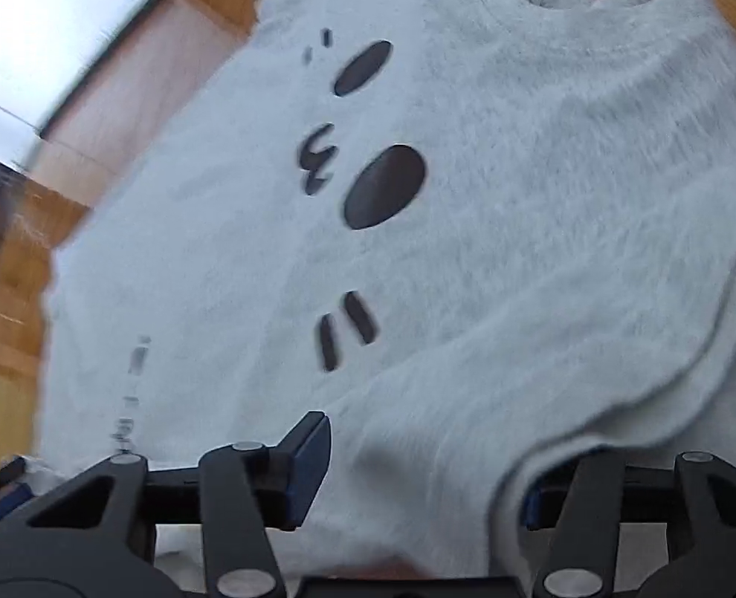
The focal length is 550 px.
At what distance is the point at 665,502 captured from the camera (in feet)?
0.265

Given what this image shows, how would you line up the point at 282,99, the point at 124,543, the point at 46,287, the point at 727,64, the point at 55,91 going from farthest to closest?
the point at 55,91
the point at 46,287
the point at 282,99
the point at 727,64
the point at 124,543

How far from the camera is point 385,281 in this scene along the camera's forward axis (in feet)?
0.832

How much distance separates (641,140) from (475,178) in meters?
0.077

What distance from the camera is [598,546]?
0.203 ft

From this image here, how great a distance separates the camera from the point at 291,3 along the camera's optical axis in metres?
0.488

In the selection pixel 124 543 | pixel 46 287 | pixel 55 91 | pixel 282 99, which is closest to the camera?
pixel 124 543

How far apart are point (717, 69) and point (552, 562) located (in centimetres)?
19.7

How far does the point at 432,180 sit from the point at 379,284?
0.055 meters

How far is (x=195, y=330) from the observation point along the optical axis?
0.361m

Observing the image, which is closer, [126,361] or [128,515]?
[128,515]

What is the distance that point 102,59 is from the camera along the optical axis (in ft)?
3.717

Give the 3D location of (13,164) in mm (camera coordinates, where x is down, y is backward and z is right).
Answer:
(-414, -1442, -1116)

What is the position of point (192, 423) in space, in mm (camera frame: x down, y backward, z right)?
(75, -321, -108)

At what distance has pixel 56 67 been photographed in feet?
3.771

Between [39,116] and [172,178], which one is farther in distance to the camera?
[39,116]

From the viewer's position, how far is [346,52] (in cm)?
37.7

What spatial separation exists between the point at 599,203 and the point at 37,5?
1331 mm

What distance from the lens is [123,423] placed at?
0.388 meters

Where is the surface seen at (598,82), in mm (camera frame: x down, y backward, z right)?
(-93, -209, 97)

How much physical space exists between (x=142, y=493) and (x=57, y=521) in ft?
0.051

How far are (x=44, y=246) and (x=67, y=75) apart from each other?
648 mm

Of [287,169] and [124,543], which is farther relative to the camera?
[287,169]
